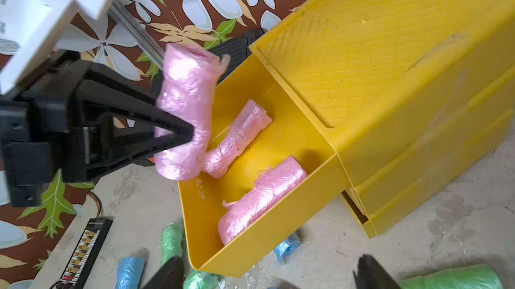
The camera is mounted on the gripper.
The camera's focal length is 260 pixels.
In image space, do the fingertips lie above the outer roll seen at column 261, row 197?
no
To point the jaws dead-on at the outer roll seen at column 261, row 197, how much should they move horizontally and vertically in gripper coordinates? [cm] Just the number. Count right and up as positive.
-0.8, -7.5
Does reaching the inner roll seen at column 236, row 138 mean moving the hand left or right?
left
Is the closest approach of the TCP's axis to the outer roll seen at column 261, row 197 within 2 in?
no
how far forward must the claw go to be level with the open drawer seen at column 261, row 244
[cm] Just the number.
9.3
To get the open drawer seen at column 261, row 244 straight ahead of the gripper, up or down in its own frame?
down
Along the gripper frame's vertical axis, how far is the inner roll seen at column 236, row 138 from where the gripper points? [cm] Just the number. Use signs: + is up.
-6.2
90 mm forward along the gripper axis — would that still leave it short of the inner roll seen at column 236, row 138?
yes
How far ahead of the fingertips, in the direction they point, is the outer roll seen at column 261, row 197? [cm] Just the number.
12.3
